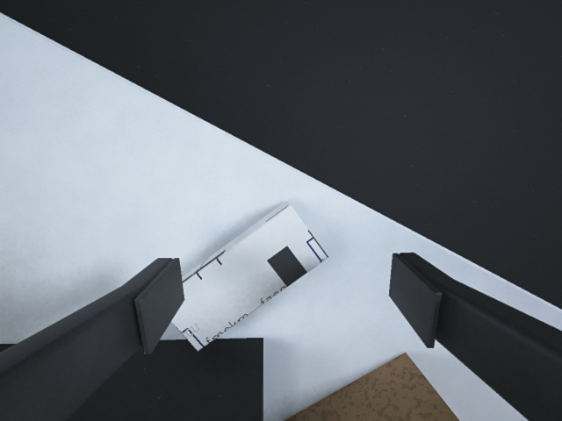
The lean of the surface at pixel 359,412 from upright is 0°.
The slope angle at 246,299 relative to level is 0°.
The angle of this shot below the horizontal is 82°.
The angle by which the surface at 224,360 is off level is 90°.
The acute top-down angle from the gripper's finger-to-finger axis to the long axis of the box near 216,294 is 35°.
